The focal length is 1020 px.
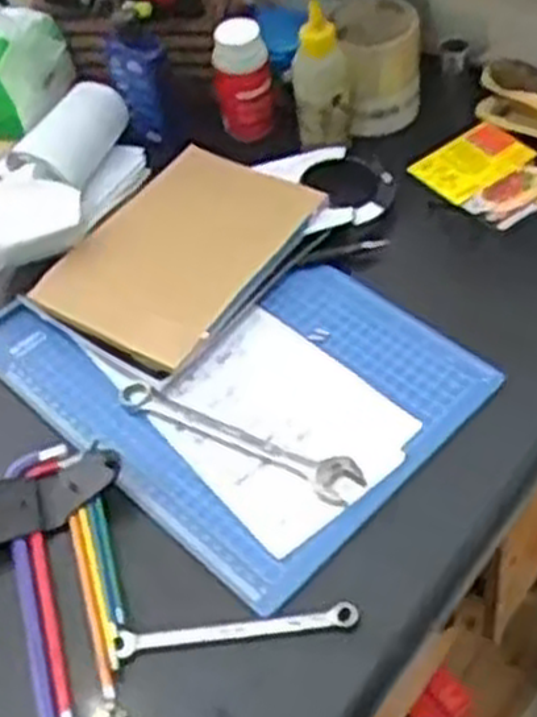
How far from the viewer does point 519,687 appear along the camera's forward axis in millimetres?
1319

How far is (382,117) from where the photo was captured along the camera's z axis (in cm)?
83.1

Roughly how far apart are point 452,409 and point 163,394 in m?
0.191

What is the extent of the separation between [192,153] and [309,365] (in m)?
0.213

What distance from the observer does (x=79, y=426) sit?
0.685m

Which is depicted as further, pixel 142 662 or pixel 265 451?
pixel 265 451

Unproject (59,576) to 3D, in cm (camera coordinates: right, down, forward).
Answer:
(-12.1, 12.6, 61.4)

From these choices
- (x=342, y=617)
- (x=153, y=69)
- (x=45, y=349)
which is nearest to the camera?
(x=342, y=617)

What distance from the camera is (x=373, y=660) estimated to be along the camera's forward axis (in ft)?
1.885

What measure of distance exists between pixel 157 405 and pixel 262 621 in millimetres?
170

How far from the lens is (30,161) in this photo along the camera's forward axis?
0.787 metres

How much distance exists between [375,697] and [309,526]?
0.102 metres

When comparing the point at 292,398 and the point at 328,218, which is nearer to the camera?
the point at 292,398

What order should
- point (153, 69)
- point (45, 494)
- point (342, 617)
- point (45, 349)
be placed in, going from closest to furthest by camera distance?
point (342, 617), point (45, 494), point (45, 349), point (153, 69)

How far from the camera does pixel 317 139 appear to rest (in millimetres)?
814

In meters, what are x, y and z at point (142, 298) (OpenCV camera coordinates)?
(-0.090, -0.043, 0.732)

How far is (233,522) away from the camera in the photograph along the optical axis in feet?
2.039

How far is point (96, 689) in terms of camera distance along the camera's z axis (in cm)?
56.8

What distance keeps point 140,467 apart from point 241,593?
11.2 centimetres

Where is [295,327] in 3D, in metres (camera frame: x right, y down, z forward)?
(0.019, -0.022, 0.721)

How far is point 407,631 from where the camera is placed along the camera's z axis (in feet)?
1.905

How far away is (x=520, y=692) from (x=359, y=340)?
80.0 centimetres
